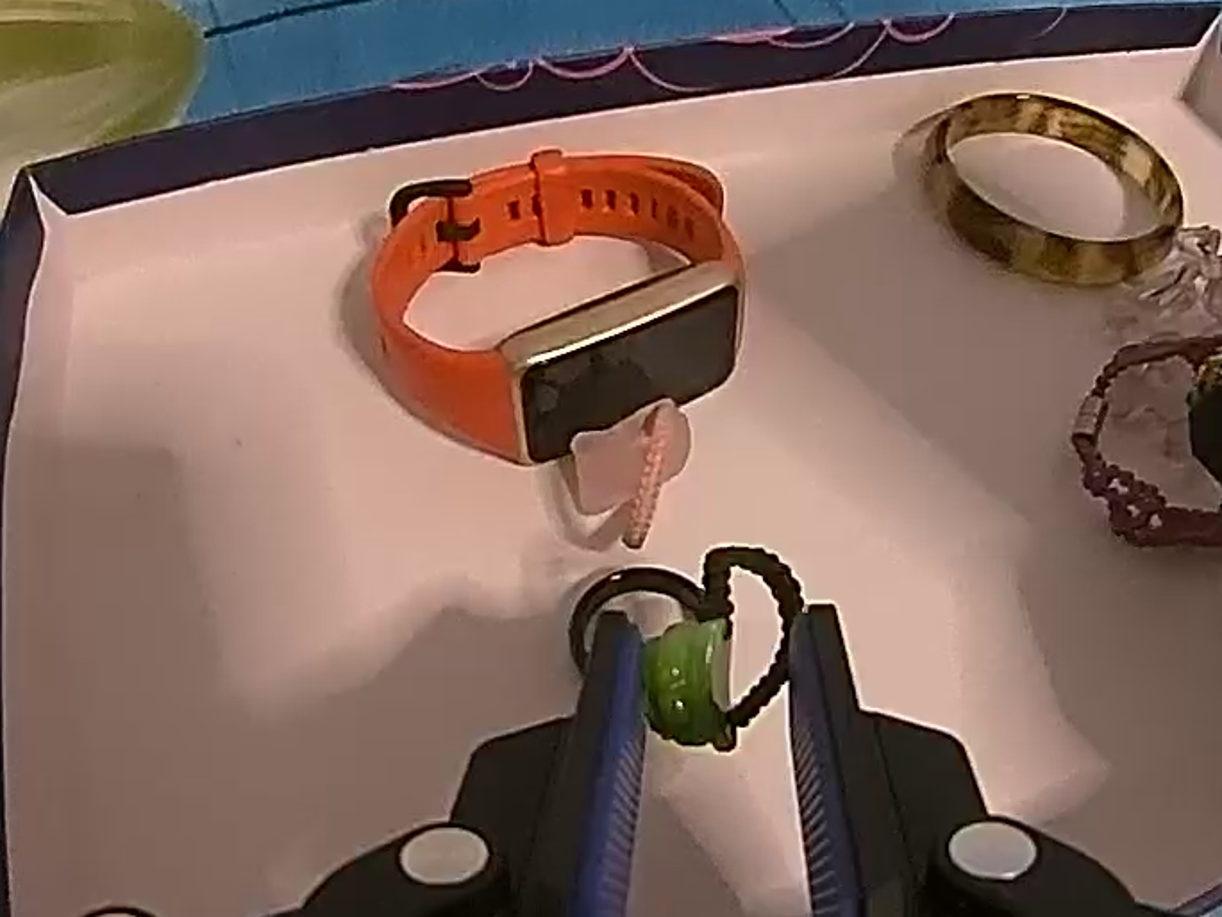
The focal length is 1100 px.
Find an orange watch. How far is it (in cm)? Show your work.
Position in the image: (604, 361)
Edges: (380, 348), (740, 254)
Size in the image = √((740 − 380)² + (348 − 254)²) = 372 px
Actual size ≈ 6.2 cm
Depth = focal length × actual size / size in the image = 1100 × 6.2 / 372 = 18.3 cm
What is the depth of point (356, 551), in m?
0.17
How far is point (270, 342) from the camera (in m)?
0.19
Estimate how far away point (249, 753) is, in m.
0.14
